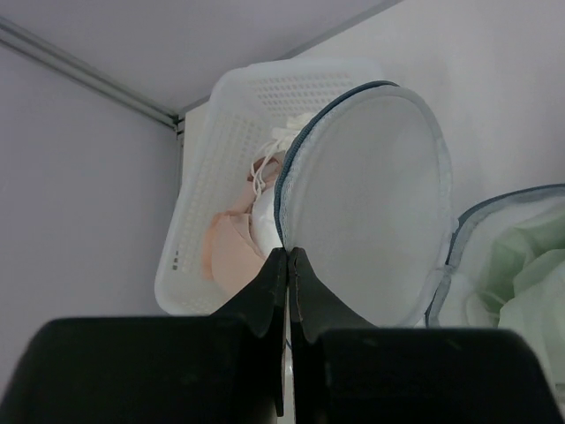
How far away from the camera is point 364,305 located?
18.9 centimetres

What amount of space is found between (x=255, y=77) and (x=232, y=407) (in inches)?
18.77

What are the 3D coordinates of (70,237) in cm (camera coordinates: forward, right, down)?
(55.7, -35.4, 4.0)

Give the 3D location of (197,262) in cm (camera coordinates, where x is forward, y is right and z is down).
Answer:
(51.0, -13.3, 7.4)

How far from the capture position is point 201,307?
45.8 cm

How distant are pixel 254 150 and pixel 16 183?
1.181 feet

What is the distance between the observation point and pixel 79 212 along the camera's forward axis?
577 millimetres

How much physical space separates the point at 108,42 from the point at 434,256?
60.9cm

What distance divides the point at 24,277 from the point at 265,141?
0.41 m

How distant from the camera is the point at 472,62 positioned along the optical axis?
402 mm

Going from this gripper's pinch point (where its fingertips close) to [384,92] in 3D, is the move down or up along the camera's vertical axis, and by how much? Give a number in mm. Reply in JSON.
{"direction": "up", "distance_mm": 76}

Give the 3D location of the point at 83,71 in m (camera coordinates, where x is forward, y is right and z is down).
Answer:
(0.613, -0.366, -0.254)

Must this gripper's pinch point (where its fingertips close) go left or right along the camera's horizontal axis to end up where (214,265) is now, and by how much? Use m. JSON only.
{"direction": "left", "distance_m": 0.104}

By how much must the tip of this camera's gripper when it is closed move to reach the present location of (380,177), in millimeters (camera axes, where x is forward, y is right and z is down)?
(30, 47, -37)

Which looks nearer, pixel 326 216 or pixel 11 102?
pixel 326 216

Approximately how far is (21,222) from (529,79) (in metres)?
0.69

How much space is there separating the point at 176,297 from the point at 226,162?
20.8 centimetres

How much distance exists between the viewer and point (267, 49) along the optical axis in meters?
0.59

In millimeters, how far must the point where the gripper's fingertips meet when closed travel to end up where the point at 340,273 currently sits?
39

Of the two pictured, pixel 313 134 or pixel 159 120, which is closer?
pixel 313 134

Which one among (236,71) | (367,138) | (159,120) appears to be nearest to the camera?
(367,138)

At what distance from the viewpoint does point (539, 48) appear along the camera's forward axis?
0.36 meters

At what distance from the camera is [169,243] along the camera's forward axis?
0.48 m

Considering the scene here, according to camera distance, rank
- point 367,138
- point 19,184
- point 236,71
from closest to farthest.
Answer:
point 367,138, point 236,71, point 19,184

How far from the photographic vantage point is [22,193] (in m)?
0.51

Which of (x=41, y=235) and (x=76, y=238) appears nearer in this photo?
(x=41, y=235)

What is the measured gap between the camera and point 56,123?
1.888 ft
